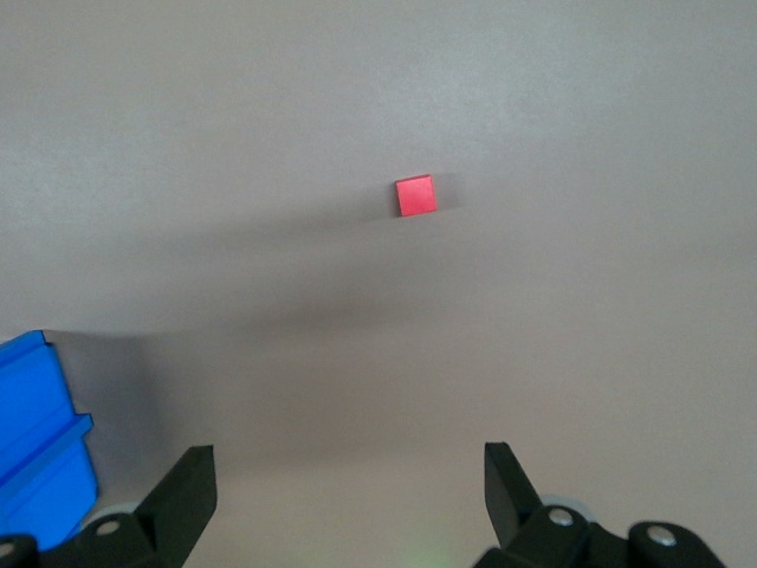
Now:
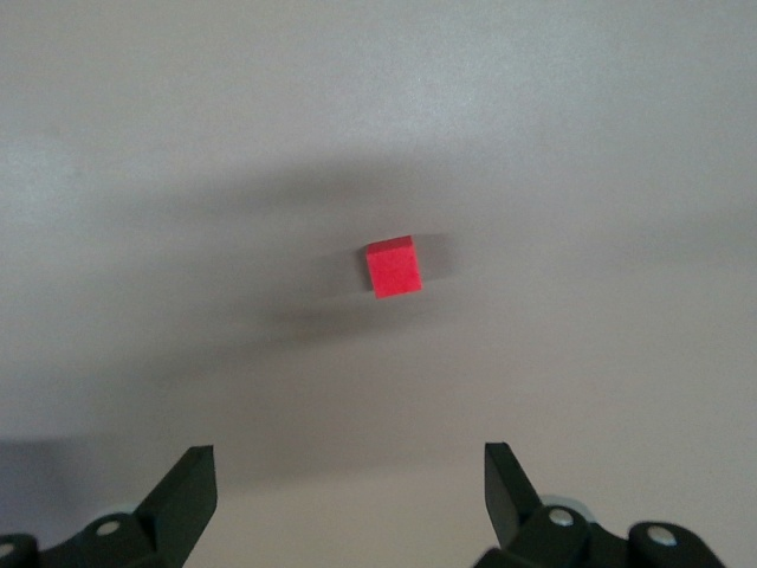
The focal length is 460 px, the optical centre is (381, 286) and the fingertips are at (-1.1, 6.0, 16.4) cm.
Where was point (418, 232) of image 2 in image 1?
[435, 172]
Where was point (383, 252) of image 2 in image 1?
[409, 182]
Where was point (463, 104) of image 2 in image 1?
[470, 76]
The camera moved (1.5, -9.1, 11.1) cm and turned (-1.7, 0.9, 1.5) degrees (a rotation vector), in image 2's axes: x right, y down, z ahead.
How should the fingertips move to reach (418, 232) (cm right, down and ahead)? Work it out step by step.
Same point in image 1: (435, 172)
Lens distortion: small
Without the rotation = (435, 172) rotated by (1.7, -0.9, -1.5) degrees = (425, 156)
Shift in y = 156 − 232 = -76 px
Pixels from centre = 156 − 286 = -130 px
Depth = (focal length × move down − pixels from centre × move ahead) ÷ shift = (460 × (-9.1) − (-130) × 11.1) ÷ (-76) = (-4186 − (-1443)) ÷ (-76) = -2743 ÷ (-76) = 36.1 cm
Right of the camera = (x − centre x) × depth ÷ focal length = (418 − 381) × 36.1 ÷ 460 = 2.9 cm
Down from the camera = (y − centre y) × depth ÷ focal length = (232 − 286) × 36.1 ÷ 460 = -4.2 cm
From the fingertips = (right, down, depth) − fingertips = (2.9, -4.2, 36.1) − (-1.1, 6.0, 16.4) = (4.0, -10.2, 19.7) cm
If I closed now, would that point be between the fingertips? no
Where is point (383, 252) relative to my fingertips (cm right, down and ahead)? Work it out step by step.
Same point in image 1: (409, 182)
Lens distortion: small
Without the rotation = (409, 182) rotated by (1.7, -0.9, -1.5) degrees = (399, 167)
Shift in y = 167 − 252 = -85 px
Pixels from centre = 167 − 286 = -119 px
Depth = (focal length × move down − pixels from centre × move ahead) ÷ shift = (460 × (-9.1) − (-119) × 11.1) ÷ (-85) = (-4186 − (-1320.9)) ÷ (-85) = -2865.1 ÷ (-85) = 33.7 cm
Right of the camera = (x − centre x) × depth ÷ focal length = (383 − 381) × 33.7 ÷ 460 = 0.1 cm
Down from the camera = (y − centre y) × depth ÷ focal length = (252 − 286) × 33.7 ÷ 460 = -2.5 cm
From the fingertips = (right, down, depth) − fingertips = (0.1, -2.5, 33.7) − (-1.1, 6.0, 16.4) = (1.2, -8.5, 17.3) cm
If I closed now, would that point be between the fingertips? no
